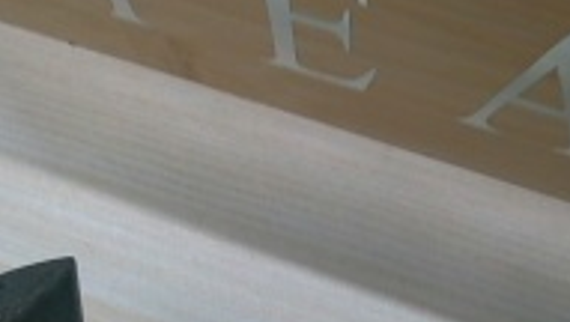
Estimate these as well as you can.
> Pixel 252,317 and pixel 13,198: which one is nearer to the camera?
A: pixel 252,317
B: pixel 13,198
A
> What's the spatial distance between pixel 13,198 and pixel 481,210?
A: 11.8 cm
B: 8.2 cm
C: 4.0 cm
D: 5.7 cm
A
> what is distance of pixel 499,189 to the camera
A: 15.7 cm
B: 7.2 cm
A
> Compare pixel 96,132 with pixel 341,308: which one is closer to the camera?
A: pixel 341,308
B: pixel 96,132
A
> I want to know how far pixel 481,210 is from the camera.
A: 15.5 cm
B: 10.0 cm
A
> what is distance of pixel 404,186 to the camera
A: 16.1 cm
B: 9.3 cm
A
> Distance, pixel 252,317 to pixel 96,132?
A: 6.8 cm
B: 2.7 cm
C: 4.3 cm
A
